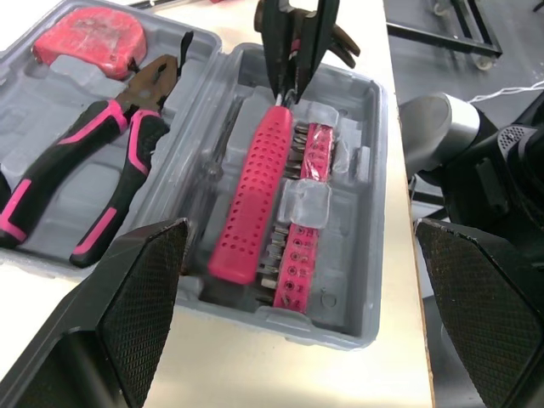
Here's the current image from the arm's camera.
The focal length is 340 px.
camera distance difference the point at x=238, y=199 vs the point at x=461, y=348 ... 4 inches
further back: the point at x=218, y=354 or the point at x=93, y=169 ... the point at x=93, y=169
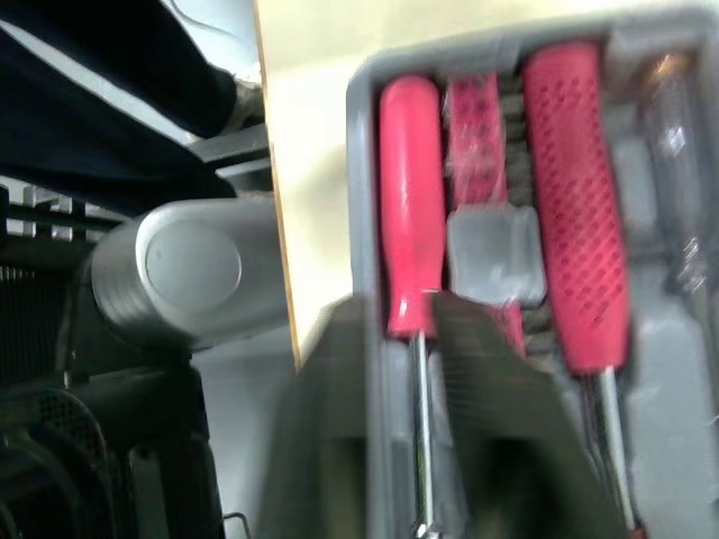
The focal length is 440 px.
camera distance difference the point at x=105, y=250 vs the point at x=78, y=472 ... 3 inches
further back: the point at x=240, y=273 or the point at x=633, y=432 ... the point at x=240, y=273
